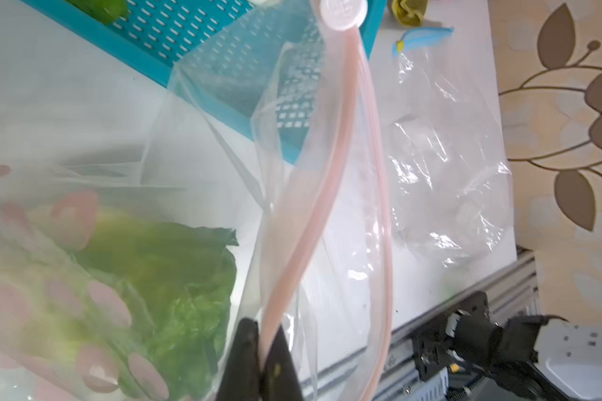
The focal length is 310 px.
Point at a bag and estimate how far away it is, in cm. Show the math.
Position in the image: (443, 142)
Edges: (430, 27), (460, 262)
Size in the image = sqrt((460 - 430)^2 + (262 - 27)^2) = 237 px
Physical size ≈ 36.9 cm
Depth = focal length * physical size / size in the image = 310 * 36.9 / 237 = 48.3 cm
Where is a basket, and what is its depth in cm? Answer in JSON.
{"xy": [182, 4], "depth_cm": 32.6}
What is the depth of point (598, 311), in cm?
58.9
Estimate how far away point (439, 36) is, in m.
0.51
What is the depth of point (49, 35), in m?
0.27
